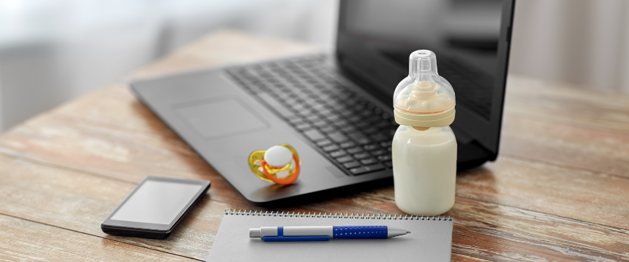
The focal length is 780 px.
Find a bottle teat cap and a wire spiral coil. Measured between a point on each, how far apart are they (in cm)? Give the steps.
Bottle teat cap: pixel (423, 94), depth ≈ 66.0 cm
Wire spiral coil: pixel (336, 214), depth ≈ 71.7 cm
Difference in the image plane ≈ 13.0 cm
Depth difference = 71.7 − 66.0 = 5.7 cm
Total distance = √(difference in the image plane² + depth difference²) = √(13.0² + 5.7²) = 14.2 cm
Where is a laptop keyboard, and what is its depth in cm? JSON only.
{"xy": [323, 111], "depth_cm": 93.3}
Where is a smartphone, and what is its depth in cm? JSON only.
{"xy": [155, 207], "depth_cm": 73.8}
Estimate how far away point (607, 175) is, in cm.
81.4
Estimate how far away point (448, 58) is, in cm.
88.2
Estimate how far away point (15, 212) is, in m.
0.752
